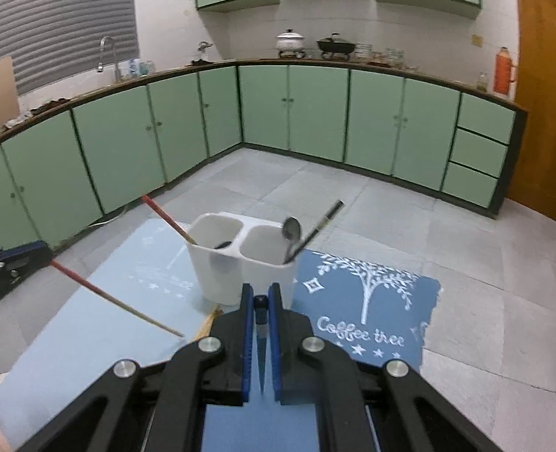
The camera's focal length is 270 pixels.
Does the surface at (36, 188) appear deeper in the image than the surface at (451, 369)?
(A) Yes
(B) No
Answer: A
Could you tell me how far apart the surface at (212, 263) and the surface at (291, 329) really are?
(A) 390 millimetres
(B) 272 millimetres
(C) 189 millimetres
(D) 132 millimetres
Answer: B
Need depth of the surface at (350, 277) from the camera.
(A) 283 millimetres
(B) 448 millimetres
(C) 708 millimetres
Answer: B
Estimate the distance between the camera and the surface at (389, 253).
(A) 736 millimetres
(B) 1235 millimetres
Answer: B
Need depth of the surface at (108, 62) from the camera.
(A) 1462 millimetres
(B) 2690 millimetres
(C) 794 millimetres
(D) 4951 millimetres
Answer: A
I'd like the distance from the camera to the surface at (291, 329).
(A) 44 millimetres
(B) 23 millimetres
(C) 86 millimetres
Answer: C
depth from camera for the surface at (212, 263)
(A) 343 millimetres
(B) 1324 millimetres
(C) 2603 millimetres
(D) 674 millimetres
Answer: A
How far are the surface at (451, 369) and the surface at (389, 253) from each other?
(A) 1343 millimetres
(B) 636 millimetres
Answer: B
